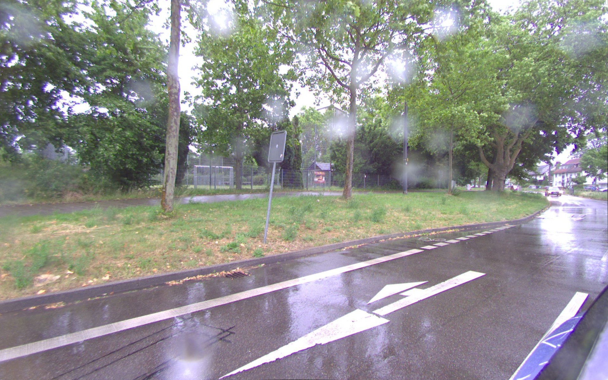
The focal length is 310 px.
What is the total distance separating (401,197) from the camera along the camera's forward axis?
17.4 meters

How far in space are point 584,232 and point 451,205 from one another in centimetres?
587

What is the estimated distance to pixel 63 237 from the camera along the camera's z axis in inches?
238

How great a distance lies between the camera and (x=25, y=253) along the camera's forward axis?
5022 millimetres

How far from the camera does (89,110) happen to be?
1852cm

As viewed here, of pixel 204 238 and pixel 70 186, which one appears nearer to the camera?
pixel 204 238

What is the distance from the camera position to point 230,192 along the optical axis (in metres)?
17.9

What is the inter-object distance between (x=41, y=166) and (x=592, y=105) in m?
33.4

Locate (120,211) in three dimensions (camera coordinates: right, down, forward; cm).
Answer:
(-489, 66, 855)

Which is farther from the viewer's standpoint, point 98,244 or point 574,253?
point 574,253

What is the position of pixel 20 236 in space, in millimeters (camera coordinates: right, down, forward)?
(-5288, 906, 5957)

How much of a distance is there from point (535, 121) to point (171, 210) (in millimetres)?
31838

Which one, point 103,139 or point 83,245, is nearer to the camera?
point 83,245

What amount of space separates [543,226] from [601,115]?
19.8 m

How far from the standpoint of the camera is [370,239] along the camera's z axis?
8665mm

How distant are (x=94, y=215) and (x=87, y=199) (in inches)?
229

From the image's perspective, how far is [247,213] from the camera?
31.3 ft

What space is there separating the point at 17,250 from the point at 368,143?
27.1 metres

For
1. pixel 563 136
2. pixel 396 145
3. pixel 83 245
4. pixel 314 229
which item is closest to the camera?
pixel 83 245

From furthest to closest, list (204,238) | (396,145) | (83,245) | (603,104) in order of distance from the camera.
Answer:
(396,145)
(603,104)
(204,238)
(83,245)

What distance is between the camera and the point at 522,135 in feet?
105

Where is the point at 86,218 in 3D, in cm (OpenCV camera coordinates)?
(-519, 74, 766)

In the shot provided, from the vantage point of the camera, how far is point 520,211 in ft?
51.9
